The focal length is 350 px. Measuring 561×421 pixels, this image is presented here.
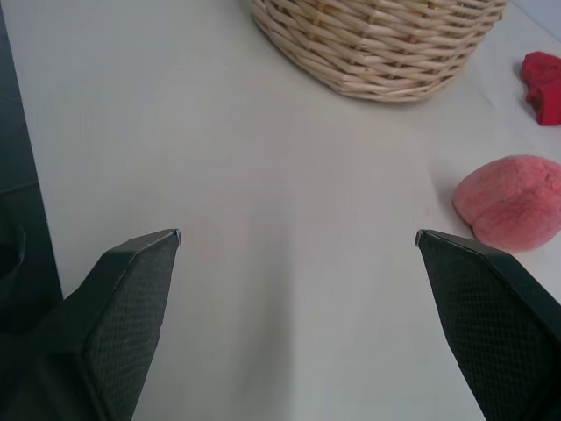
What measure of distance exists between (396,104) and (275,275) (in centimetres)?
18.4

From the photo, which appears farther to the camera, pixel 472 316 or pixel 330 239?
pixel 330 239

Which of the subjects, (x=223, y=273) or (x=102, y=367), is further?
(x=223, y=273)

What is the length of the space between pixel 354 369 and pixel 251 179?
11.2 cm

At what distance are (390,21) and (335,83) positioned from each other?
53 millimetres

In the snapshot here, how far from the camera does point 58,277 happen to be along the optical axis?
14.2cm

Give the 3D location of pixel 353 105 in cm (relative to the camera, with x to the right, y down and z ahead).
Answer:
(5.8, -7.8, 26.0)

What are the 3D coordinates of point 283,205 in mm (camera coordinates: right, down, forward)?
(4, -2, 197)

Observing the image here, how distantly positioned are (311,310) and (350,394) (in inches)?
1.53

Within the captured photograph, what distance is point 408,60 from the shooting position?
9.01 inches

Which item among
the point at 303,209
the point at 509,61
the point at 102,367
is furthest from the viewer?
the point at 509,61

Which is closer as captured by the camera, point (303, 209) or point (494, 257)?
point (494, 257)

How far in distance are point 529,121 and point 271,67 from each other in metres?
0.26

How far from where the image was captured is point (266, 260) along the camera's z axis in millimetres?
174

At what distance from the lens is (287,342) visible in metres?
0.15

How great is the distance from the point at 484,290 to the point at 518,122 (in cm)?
32.8

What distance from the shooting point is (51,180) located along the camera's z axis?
0.16m

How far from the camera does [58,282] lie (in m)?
0.14

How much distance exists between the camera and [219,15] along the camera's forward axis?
0.28 meters

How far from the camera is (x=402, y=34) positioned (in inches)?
8.48

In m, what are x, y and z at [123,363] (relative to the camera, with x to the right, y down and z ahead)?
(-0.029, 0.029, 0.064)

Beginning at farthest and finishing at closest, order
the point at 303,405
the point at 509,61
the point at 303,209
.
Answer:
the point at 509,61
the point at 303,209
the point at 303,405

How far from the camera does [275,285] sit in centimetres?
16.7
